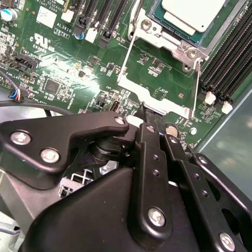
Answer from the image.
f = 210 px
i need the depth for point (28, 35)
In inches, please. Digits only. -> 6.7
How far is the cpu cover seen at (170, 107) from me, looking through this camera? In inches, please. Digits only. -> 7.8
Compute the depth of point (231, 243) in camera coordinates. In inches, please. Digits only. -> 2.6
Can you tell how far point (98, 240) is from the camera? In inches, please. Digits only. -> 2.2
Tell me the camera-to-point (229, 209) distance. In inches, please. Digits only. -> 4.0
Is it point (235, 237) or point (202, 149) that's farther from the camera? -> point (202, 149)
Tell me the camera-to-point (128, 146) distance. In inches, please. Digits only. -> 4.6
